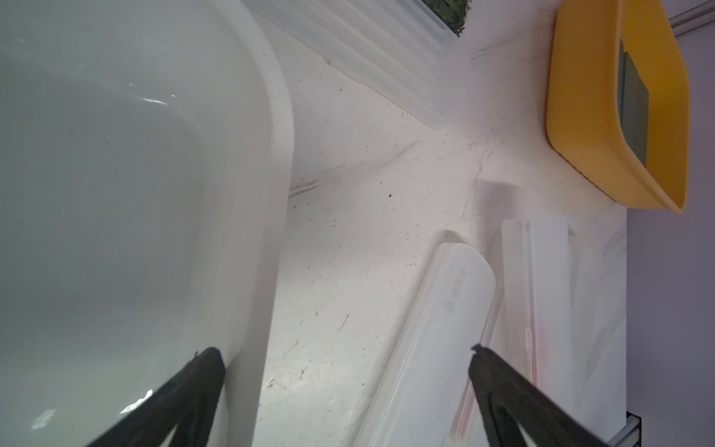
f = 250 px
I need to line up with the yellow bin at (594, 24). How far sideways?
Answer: right: 0.276 metres
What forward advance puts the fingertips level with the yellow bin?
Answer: about 0.285 metres
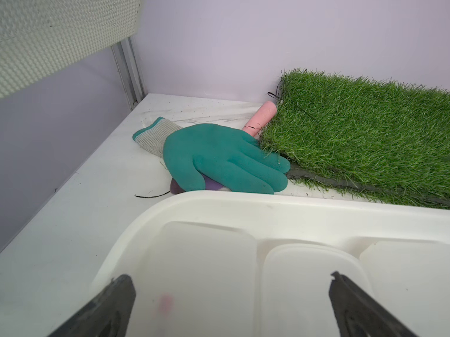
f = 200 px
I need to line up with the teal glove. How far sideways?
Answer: left: 0.023 metres
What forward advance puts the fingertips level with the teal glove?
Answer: about 0.179 metres
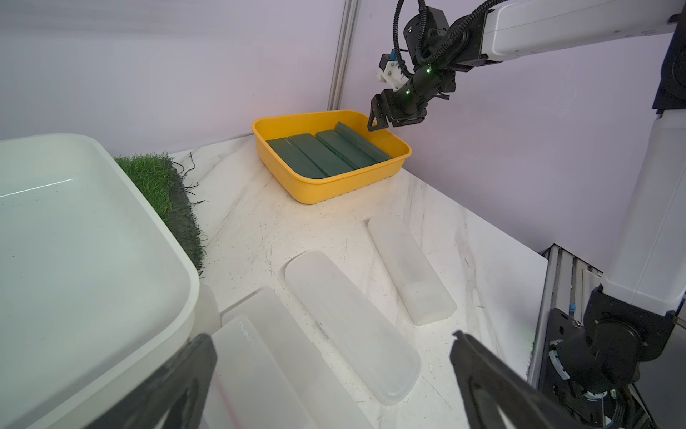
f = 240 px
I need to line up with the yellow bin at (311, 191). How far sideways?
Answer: left: 0.050 metres
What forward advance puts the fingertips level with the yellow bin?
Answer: about 0.358 metres
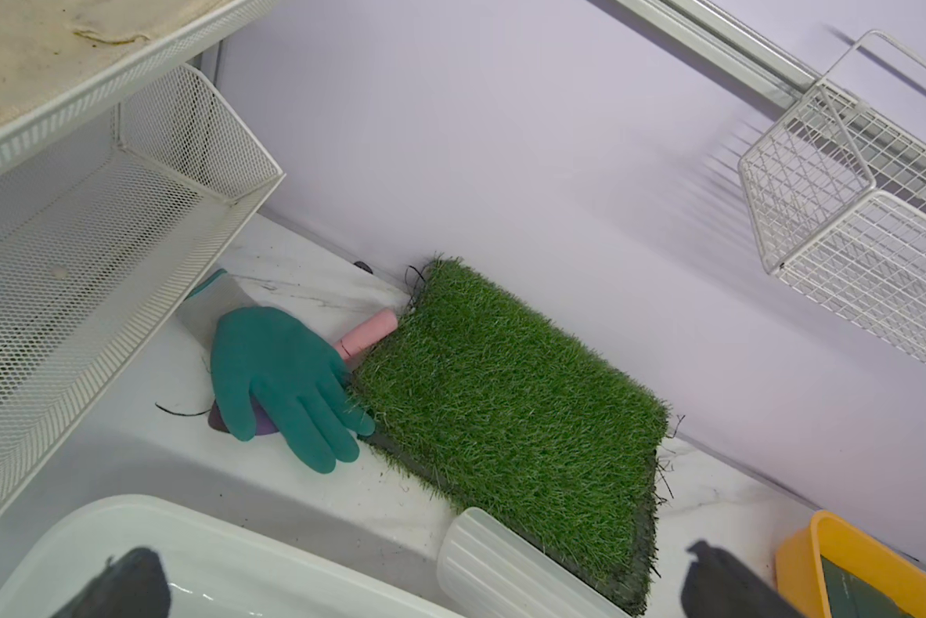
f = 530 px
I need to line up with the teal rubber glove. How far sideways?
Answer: left: 0.147 metres
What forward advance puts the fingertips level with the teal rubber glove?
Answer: about 0.343 metres
